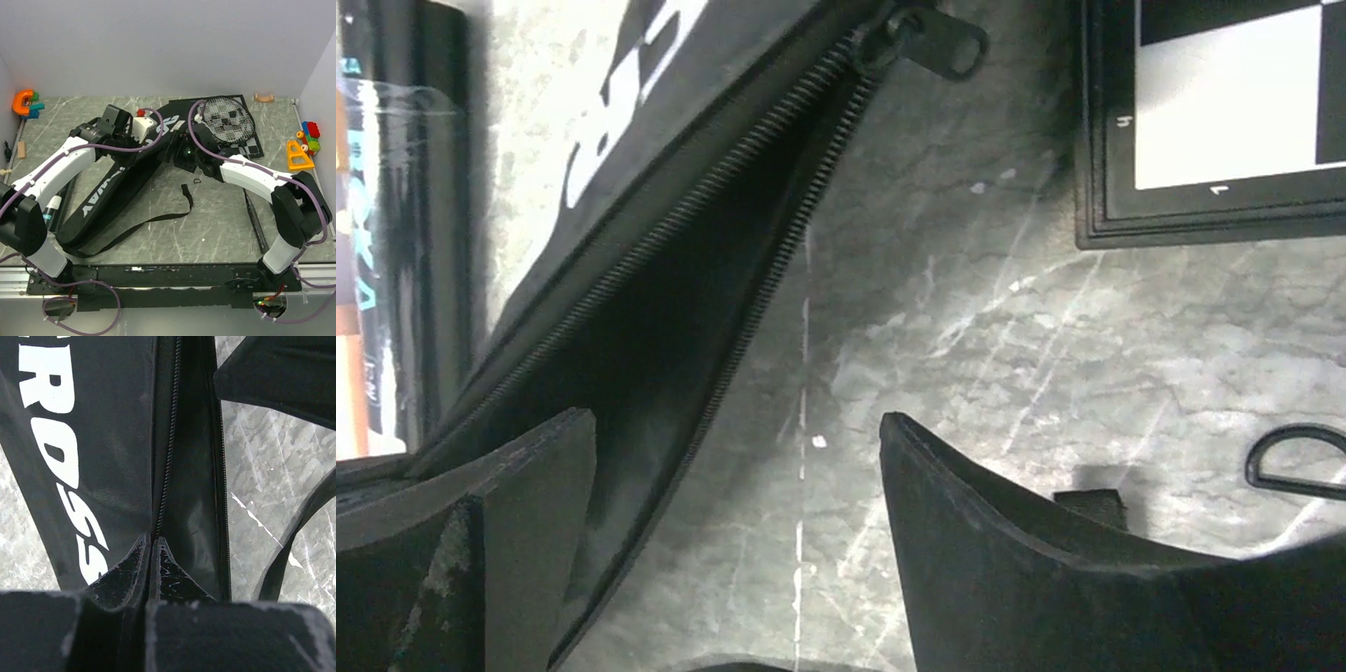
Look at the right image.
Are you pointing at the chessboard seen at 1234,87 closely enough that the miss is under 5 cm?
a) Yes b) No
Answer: b
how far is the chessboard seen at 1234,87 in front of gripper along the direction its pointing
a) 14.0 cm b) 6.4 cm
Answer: b
